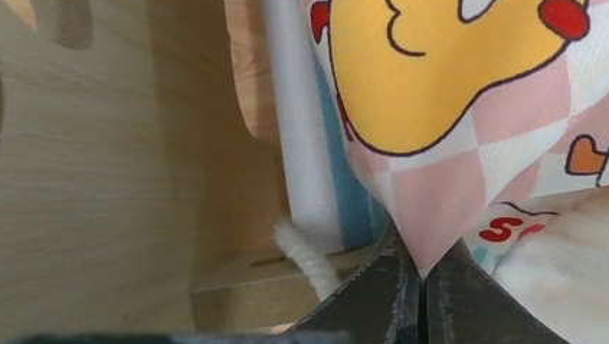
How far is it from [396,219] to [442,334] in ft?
0.121

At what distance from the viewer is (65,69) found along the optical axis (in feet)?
0.425

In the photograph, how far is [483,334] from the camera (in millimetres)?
76

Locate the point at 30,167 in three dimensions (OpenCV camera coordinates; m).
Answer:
(-0.045, -0.001, 0.115)

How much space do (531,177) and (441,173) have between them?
0.084ft

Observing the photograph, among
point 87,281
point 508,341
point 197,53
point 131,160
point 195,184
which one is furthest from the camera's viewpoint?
point 197,53

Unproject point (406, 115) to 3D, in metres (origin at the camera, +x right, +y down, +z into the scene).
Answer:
(0.018, -0.010, 0.108)

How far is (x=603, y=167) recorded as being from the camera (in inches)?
4.76

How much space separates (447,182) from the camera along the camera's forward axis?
0.356ft

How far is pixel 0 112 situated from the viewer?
0.109 m

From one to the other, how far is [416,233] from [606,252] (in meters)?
0.064

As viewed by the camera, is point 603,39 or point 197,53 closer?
point 603,39

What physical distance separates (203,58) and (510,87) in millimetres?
131

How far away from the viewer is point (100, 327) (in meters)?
0.127

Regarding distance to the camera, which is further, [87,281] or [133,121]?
[133,121]

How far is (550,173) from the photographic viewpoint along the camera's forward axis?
12.1 centimetres

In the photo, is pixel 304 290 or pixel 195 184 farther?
pixel 195 184

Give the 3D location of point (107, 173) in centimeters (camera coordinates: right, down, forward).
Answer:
(-4.0, 0.0, 13.9)

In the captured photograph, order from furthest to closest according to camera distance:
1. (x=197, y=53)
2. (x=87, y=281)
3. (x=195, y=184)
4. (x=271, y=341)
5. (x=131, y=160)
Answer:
(x=197, y=53) → (x=195, y=184) → (x=131, y=160) → (x=87, y=281) → (x=271, y=341)

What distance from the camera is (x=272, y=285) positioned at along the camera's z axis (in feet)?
0.543

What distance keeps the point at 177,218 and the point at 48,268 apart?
0.188 feet

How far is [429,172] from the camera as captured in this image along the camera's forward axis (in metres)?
0.109
